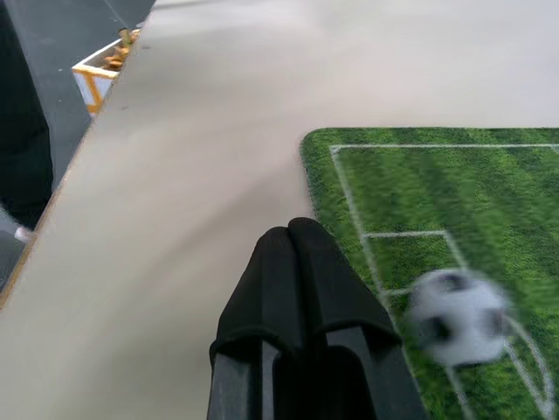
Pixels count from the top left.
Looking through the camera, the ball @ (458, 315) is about 9.0 centimetres away.
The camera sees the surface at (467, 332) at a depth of 8.8 centimetres.
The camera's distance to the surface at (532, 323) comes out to 9.3 centimetres.
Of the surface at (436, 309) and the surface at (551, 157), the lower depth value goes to the surface at (436, 309).
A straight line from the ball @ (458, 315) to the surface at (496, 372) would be 1.5 centimetres long.
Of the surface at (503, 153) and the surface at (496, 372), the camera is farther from the surface at (503, 153).
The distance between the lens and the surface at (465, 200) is 12.4 centimetres.
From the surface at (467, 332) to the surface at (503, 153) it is 9.2 centimetres.
